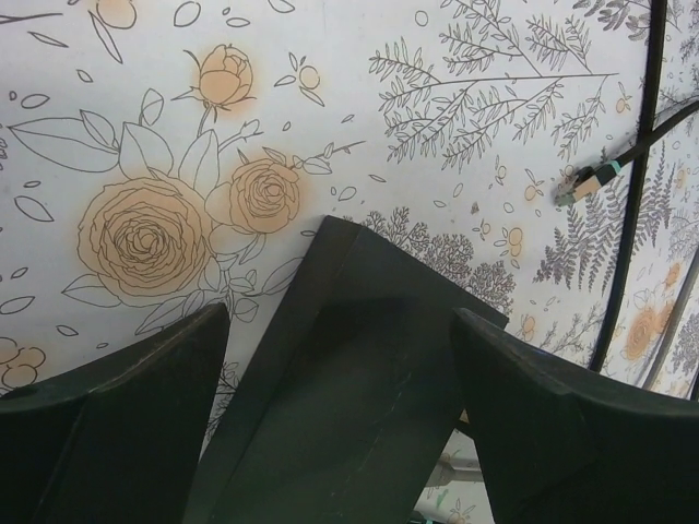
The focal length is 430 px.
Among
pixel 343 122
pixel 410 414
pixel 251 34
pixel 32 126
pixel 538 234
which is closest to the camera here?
pixel 32 126

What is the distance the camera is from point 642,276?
316 mm

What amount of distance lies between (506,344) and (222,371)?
101 millimetres

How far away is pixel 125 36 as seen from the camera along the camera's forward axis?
0.12m

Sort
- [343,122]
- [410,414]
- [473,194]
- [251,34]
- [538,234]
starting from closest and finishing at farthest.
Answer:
[251,34] < [343,122] < [410,414] < [473,194] < [538,234]

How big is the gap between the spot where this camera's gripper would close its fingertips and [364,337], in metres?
0.01

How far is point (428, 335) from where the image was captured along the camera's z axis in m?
0.17

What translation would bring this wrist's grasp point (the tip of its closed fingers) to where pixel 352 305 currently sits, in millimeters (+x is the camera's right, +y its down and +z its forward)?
(5, -4, 1)

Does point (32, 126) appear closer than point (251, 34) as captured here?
Yes

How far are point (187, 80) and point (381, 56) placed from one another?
0.07 metres

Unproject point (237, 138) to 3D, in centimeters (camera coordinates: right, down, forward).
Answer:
(-3.4, -4.2, 14.1)

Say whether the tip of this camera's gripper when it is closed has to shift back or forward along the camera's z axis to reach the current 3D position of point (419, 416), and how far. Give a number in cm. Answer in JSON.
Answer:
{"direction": "forward", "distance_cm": 3.4}

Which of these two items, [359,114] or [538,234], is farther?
[538,234]

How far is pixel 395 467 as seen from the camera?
7.21 inches

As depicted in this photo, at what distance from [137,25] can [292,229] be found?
0.256 feet

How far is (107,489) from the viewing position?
0.08m

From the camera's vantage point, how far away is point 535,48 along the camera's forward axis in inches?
7.94

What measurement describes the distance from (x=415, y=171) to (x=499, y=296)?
93mm

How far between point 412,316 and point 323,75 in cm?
9.4

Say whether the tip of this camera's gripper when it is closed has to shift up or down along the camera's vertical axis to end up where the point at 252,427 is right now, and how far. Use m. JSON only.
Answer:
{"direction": "down", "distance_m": 0.036}

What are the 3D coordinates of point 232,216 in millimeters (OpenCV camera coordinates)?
(-37, -17, 146)

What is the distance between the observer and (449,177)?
192 mm

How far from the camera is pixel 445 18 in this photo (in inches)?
6.74

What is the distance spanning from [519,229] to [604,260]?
97 mm

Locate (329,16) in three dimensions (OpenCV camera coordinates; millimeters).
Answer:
(-4, -86, 147)

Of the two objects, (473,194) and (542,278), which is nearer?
(473,194)

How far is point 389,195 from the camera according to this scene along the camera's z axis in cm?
17.8
